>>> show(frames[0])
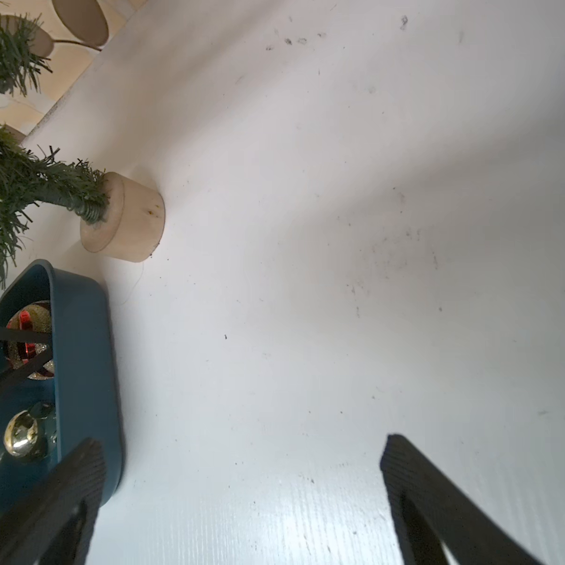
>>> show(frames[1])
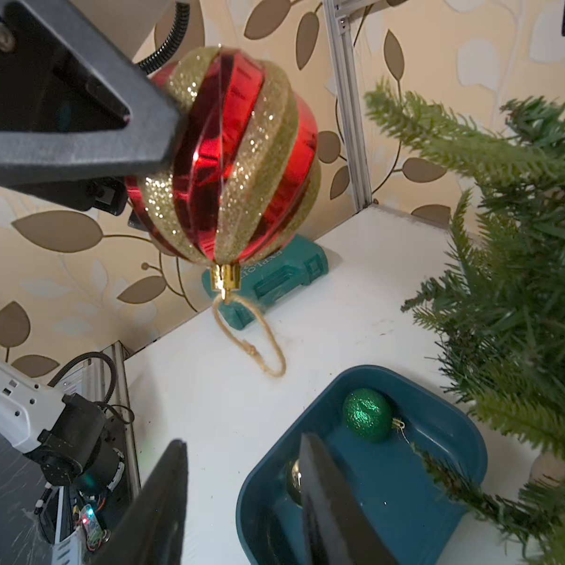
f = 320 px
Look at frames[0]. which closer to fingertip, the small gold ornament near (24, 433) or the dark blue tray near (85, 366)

dark blue tray

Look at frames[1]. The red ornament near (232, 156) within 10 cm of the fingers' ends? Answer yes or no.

yes

